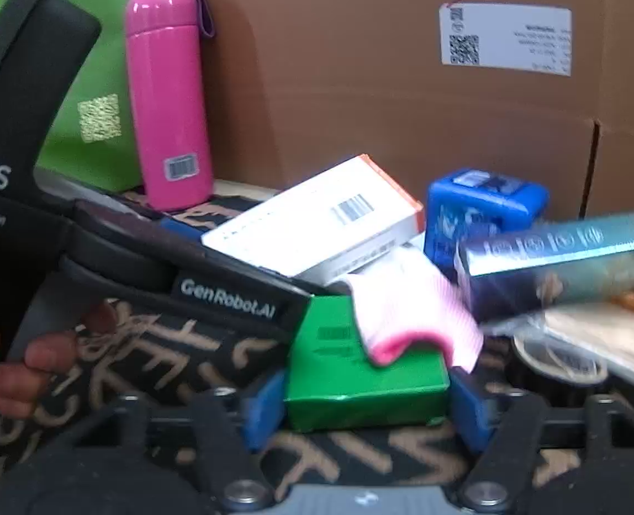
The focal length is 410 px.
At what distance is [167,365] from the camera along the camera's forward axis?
167mm

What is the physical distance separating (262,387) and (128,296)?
47 mm

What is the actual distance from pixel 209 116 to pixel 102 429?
369 millimetres

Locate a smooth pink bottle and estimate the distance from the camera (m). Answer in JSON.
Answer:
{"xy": [168, 104], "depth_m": 0.345}

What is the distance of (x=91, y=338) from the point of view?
0.187m

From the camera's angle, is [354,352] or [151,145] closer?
[354,352]

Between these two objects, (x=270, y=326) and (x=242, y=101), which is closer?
(x=270, y=326)

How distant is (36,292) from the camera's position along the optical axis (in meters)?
0.107

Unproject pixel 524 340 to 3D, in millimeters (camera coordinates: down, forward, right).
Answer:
(32, 142, 79)

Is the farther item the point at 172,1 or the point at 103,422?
the point at 172,1

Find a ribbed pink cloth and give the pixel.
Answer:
(408, 313)

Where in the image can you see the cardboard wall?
(364, 81)

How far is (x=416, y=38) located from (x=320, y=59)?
8.1cm

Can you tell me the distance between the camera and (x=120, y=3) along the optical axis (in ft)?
1.157

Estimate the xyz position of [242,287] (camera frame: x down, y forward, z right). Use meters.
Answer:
(0.009, 0.128, -0.024)

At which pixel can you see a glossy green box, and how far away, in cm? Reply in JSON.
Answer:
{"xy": [364, 385], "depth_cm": 12.2}

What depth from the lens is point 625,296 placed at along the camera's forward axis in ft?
0.474

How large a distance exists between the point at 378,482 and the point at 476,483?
6.5cm

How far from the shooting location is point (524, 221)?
0.163 meters

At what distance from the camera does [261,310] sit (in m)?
0.133

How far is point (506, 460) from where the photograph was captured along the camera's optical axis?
0.061m
